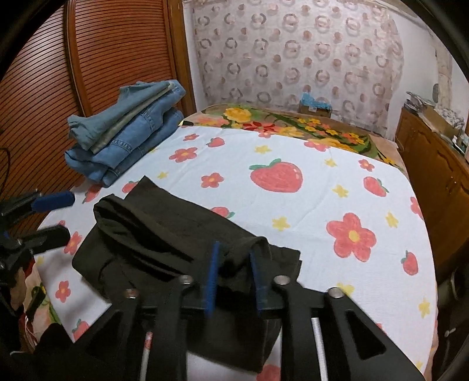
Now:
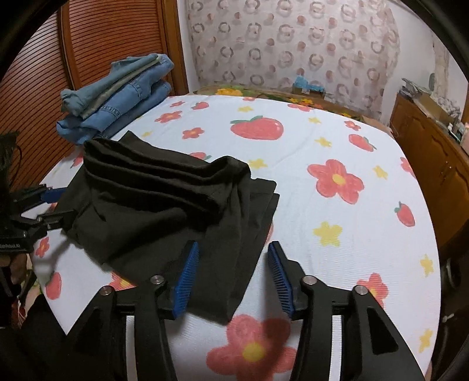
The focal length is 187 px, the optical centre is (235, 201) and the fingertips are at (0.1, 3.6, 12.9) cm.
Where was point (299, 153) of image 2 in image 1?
[318, 207]
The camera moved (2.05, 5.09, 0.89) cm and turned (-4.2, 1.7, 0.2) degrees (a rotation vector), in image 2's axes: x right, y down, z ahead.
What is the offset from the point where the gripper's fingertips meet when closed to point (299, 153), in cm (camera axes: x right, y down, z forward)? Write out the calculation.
Same point in image 1: (318, 207)
Lens distortion: too large to triangulate
Depth ≈ 21.4 cm
Right of the camera ≈ 7.8 cm
Down from the camera ≈ -6.0 cm
Offset = (right, down, depth) - fingertips = (7.8, -6.0, 21.4) - (0.1, 3.6, 12.9) = (7.7, -9.6, 8.5) cm
Is that point where the fingertips would close? no
